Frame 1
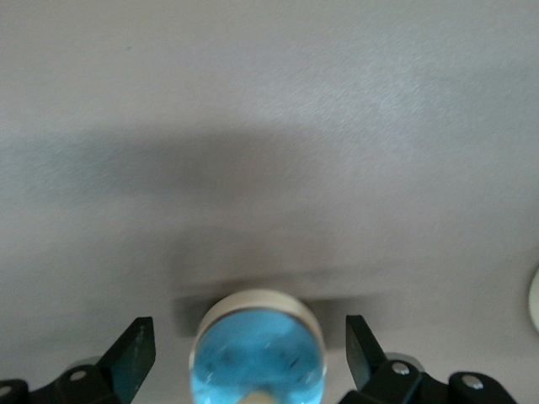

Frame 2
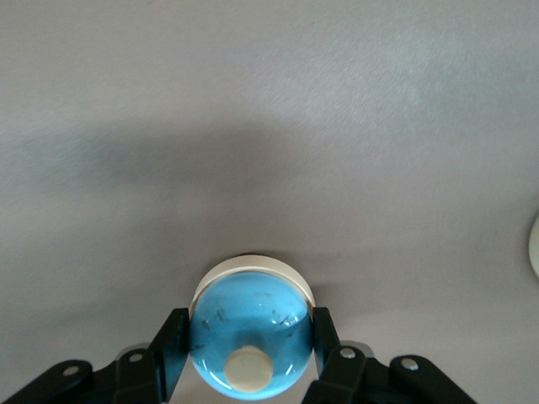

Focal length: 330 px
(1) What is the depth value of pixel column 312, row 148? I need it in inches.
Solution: 6.2 inches
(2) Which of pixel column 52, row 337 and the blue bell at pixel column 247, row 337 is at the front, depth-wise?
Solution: the blue bell at pixel column 247, row 337
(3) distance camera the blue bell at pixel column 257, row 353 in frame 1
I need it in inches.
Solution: 4.9 inches
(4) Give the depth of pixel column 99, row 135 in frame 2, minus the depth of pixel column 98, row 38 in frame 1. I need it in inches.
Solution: 0.8 inches
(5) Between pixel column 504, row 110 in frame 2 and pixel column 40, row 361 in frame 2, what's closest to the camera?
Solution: pixel column 504, row 110 in frame 2
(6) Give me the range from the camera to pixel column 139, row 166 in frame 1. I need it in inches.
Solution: 5.8 inches
